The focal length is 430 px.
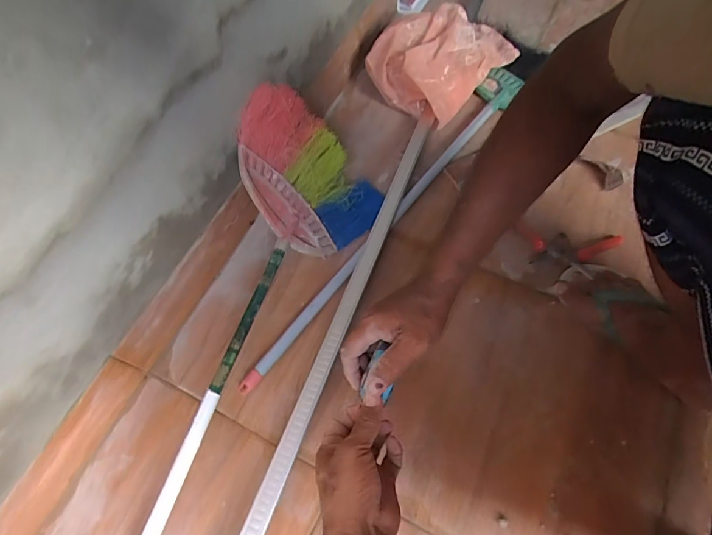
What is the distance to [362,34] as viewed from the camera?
90.0 centimetres

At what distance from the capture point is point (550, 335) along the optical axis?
66.1 centimetres

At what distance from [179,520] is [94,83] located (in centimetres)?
55.6

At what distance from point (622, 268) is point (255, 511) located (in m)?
0.672

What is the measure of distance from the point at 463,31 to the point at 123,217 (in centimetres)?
72.0

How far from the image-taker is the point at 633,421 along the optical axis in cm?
60.4

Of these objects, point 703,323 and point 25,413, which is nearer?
point 703,323

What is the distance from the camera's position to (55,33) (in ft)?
1.237

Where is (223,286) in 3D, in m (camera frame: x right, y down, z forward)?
(-0.233, 0.032, 0.743)

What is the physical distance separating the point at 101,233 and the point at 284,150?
306mm

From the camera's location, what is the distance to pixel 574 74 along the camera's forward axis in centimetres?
39.3

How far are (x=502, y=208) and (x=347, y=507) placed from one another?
1.035 ft

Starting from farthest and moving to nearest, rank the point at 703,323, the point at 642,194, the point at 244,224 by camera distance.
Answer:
the point at 244,224
the point at 703,323
the point at 642,194

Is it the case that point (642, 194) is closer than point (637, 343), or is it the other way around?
point (642, 194)

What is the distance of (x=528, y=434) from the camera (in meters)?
0.613

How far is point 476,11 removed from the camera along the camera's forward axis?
3.179 feet

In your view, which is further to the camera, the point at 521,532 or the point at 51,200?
the point at 521,532

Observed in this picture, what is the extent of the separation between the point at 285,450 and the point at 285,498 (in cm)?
7.1

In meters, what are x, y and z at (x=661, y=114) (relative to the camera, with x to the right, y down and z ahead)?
(0.229, -0.115, 0.319)

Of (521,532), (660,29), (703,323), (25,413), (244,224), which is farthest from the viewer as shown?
(244,224)

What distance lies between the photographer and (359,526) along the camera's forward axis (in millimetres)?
367

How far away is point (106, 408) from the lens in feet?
2.092

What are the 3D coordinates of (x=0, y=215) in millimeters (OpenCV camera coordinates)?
(-329, -49, 390)
